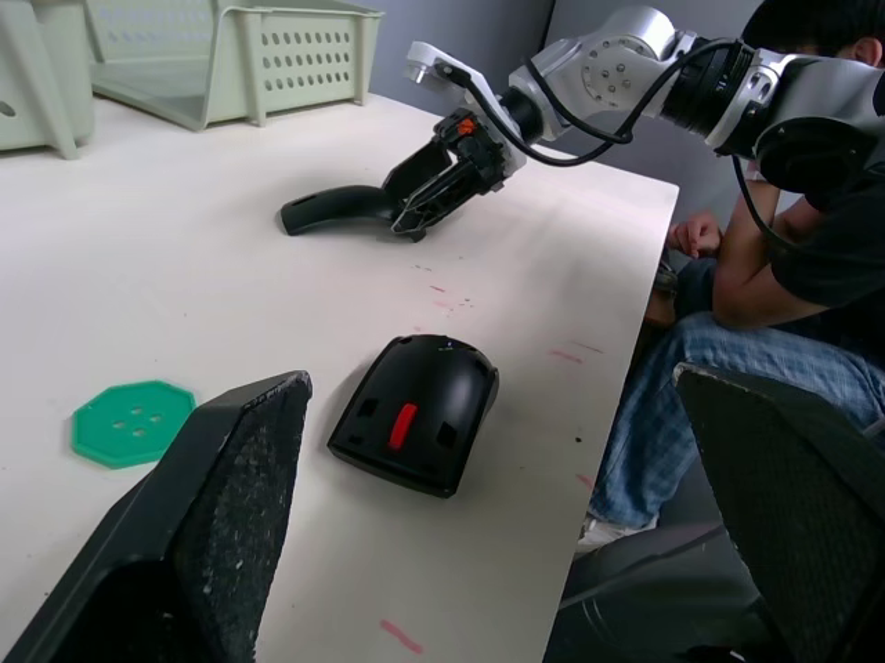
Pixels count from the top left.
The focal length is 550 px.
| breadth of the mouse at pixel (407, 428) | 6 centimeters. |
